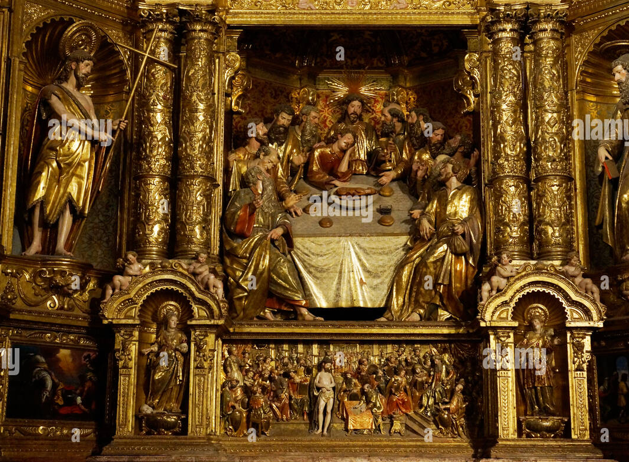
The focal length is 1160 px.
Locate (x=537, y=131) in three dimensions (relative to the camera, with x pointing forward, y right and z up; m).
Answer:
(15.89, 3.06, 1.37)

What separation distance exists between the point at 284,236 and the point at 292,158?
1.56 meters

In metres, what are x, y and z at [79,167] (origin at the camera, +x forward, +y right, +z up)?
(16.08, -3.25, 0.88)

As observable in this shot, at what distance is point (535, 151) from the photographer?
15.9 metres

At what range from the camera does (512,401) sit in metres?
14.5

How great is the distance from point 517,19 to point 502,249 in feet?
11.0

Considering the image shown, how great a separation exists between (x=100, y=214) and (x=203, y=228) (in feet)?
5.73

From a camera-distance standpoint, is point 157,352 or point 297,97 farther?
point 297,97

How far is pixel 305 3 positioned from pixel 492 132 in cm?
340

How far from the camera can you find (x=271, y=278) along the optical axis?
629 inches

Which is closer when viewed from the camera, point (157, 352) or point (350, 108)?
point (157, 352)

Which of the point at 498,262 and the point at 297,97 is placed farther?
the point at 297,97

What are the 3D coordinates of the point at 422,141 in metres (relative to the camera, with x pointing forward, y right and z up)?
(17.36, 1.63, 1.34)

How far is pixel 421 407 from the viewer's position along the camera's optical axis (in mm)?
15192

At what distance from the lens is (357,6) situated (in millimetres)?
16952

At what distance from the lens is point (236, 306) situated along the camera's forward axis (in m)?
15.7

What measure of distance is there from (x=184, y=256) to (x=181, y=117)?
2.00 meters

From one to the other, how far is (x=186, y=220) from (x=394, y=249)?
117 inches

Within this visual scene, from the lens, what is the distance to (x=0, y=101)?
1559 cm

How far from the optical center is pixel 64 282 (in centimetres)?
1548

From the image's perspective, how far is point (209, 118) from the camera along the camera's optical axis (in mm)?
16136
